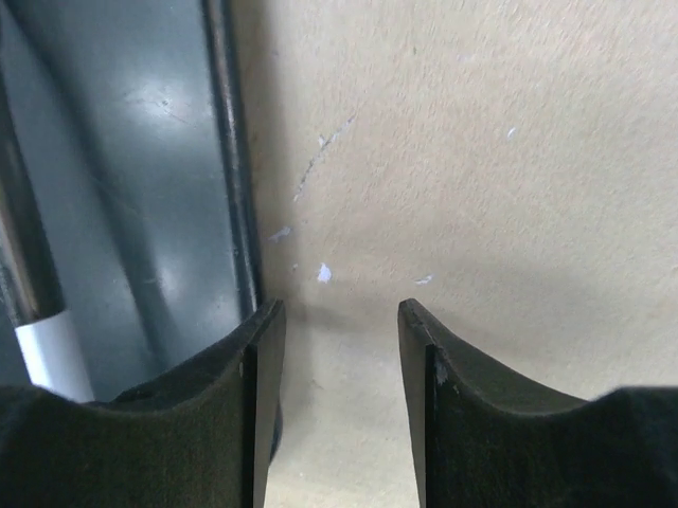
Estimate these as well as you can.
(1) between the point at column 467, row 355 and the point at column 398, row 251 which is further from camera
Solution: The point at column 398, row 251.
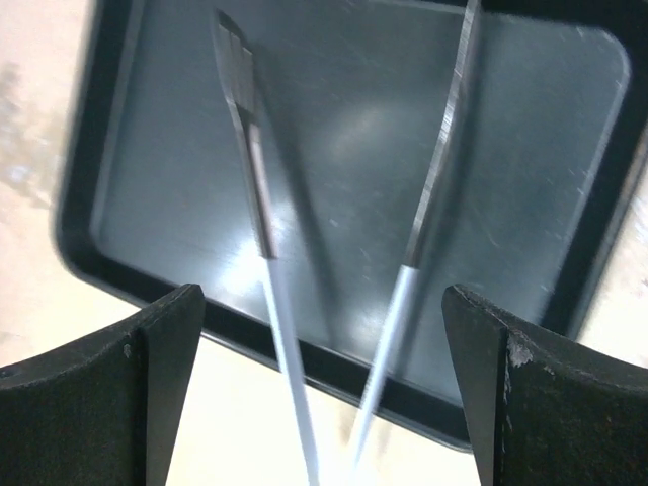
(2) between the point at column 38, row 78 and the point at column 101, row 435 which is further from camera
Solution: The point at column 38, row 78.
